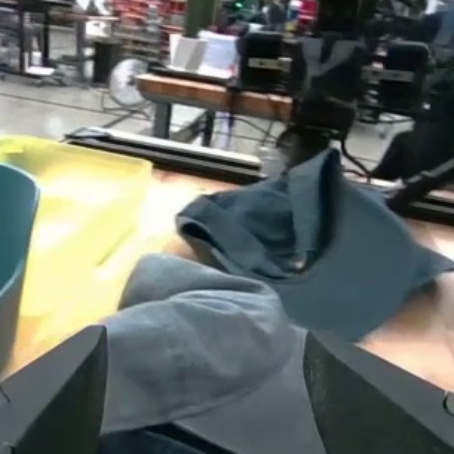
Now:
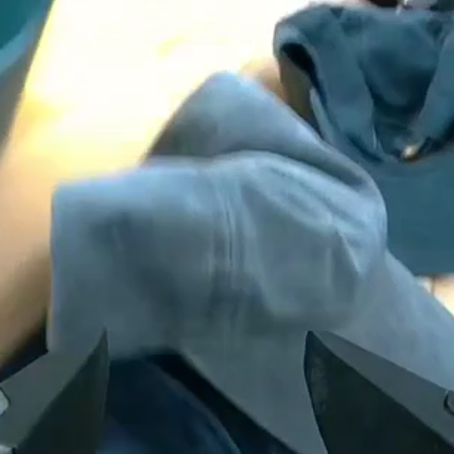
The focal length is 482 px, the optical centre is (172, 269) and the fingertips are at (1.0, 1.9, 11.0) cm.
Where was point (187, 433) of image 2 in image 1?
out of view
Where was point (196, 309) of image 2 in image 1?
[172, 387]
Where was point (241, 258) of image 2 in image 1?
[187, 344]
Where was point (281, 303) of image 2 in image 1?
[225, 365]
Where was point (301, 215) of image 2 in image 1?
[218, 310]
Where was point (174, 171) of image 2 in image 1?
[130, 309]
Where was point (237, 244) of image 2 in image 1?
[182, 336]
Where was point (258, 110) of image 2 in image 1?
[177, 268]
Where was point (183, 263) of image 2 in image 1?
[151, 357]
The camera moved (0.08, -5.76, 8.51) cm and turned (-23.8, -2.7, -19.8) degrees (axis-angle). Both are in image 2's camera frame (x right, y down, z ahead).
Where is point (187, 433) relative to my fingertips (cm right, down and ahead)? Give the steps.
In image 1: out of view, so can't triangulate
Depth by eye ≈ 17.1 cm
Right of the camera = (x − centre x) × depth / focal length = (187 − 172) × 17.1 / 482 = 0.5 cm
Down from the camera = (y − centre y) × depth / focal length = (433 − 269) × 17.1 / 482 = 5.8 cm
Offset = (right, down, depth) − fingertips = (0.5, 5.8, 17.1) − (1.0, 1.9, 11.0) = (-0.5, 3.9, 6.1) cm
If I closed now, would that point be between the fingertips? no
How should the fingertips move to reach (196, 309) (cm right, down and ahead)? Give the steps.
In image 1: (172, 387)
Lens distortion: small
Without the rotation = (172, 387) rotated by (23.8, 2.7, 19.8) degrees = (189, 185)
Shift in y = 185 − 309 = -124 px
Pixels from centre = 185 − 269 = -84 px
Depth = (focal length × move down − pixels from centre × move ahead) / shift = (482 × (-5.76) − (-84) × 8.51) / (-124) = (-2776.32 − (-714.84)) / (-124) = -2061.48 / (-124) = 16.6 cm
Right of the camera = (x − centre x) × depth / focal length = (196 − 172) × 16.6 / 482 = 0.8 cm
Down from the camera = (y − centre y) × depth / focal length = (309 − 269) × 16.6 / 482 = 1.4 cm
Offset = (right, down, depth) − fingertips = (0.8, 1.4, 16.6) − (1.0, 1.9, 11.0) = (-0.2, -0.5, 5.6) cm
If I closed now, would that point be between the fingertips? no
